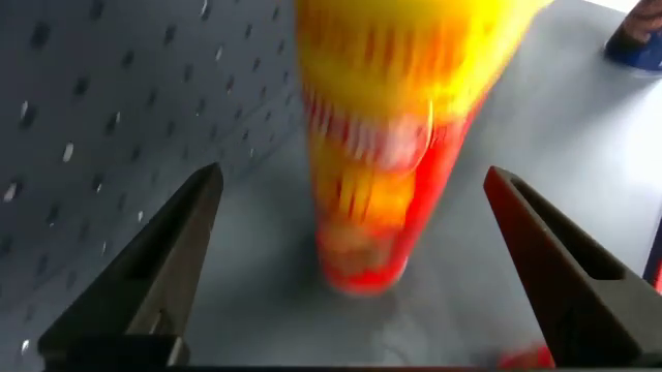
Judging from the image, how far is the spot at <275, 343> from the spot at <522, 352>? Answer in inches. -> 6.1 in
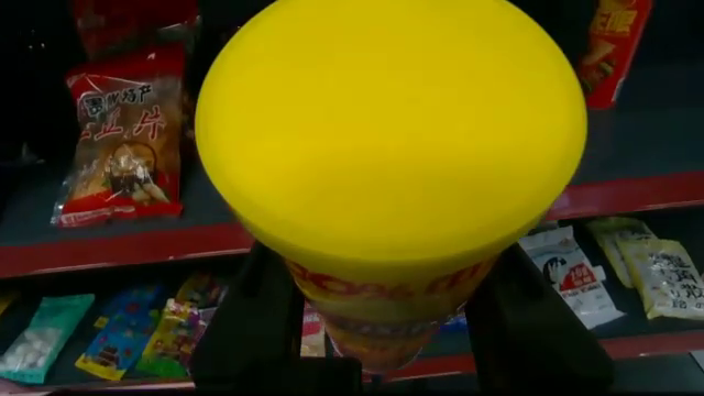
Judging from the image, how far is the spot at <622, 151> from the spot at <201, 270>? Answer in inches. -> 35.5 in
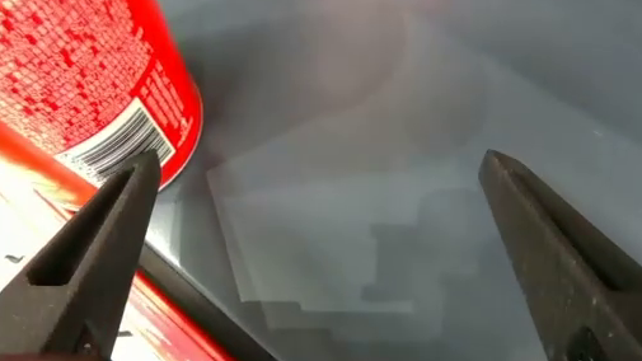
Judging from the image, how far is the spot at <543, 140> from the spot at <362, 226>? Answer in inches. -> 2.9 in
